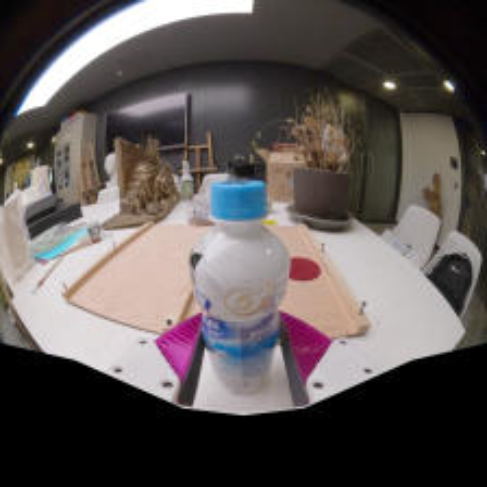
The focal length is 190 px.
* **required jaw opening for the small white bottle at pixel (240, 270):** 0.047 meters.
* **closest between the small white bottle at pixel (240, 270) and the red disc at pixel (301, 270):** The small white bottle.
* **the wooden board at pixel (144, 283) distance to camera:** 0.336 meters.
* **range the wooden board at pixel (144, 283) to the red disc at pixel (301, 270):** 0.323 meters.
